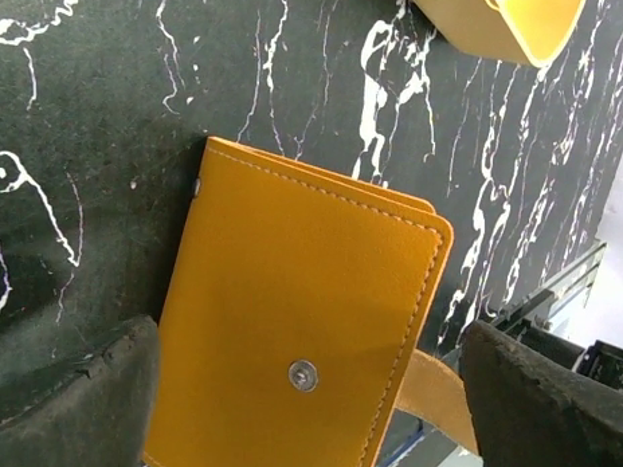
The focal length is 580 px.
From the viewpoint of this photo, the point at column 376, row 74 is 24 centimetres away.
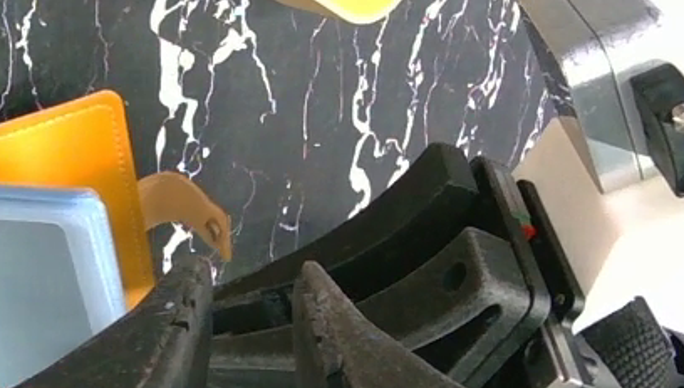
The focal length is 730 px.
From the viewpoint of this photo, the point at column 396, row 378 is 8 centimetres away.
